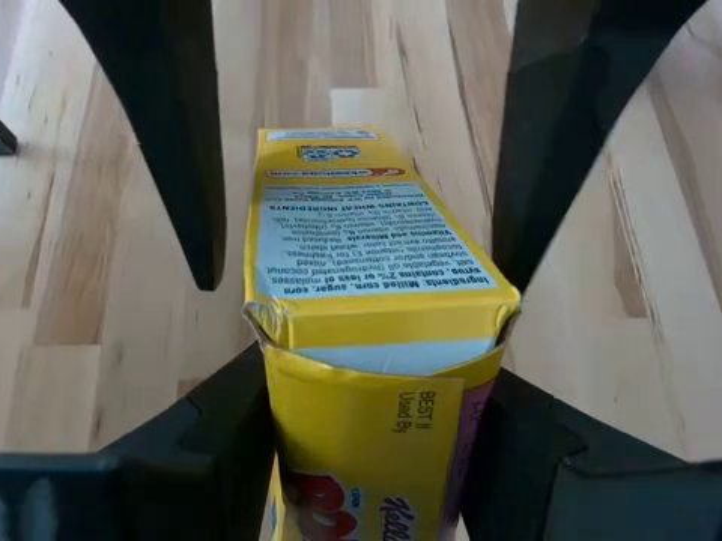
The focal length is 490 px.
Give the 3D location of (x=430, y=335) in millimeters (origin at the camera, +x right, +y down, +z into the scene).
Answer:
(9, 9, 68)

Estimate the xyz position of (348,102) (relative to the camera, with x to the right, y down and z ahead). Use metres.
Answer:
(-0.009, -0.113, 0.330)

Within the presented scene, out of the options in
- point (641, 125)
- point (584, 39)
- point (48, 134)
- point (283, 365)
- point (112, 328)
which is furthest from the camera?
point (641, 125)

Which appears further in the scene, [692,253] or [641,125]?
[641,125]

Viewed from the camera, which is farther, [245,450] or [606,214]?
[606,214]

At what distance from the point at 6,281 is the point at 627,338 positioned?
35.7 centimetres

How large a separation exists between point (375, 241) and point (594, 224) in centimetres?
26.9

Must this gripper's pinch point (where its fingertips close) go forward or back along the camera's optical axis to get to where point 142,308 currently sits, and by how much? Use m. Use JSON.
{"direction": "forward", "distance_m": 0.155}

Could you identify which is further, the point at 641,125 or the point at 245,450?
the point at 641,125

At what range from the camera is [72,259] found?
271 mm

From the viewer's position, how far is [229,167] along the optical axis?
0.995 feet

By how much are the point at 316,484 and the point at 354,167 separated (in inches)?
2.87

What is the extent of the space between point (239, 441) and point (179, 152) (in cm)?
5.7

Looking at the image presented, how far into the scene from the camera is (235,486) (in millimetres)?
65

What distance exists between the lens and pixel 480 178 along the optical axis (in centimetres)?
31.8

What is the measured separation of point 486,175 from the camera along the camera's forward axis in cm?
31.9

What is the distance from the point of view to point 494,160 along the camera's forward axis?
32.3 cm

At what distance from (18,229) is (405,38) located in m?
0.288

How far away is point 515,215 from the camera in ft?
0.355

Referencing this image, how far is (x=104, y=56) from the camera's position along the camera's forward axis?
0.084m

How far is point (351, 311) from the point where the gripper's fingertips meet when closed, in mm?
47

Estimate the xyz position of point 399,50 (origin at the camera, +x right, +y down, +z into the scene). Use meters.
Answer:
(0.026, -0.157, 0.350)

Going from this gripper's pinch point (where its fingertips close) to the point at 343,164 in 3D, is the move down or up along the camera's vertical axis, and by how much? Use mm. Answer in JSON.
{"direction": "up", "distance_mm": 46}

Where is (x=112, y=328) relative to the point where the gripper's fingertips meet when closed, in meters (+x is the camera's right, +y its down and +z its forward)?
(-0.139, 0.012, 0.149)

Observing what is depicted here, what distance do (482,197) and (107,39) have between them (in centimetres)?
25.9

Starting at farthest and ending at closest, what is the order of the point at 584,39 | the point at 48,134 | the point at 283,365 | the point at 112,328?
the point at 48,134, the point at 112,328, the point at 584,39, the point at 283,365

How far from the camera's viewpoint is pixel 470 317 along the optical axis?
6.9cm
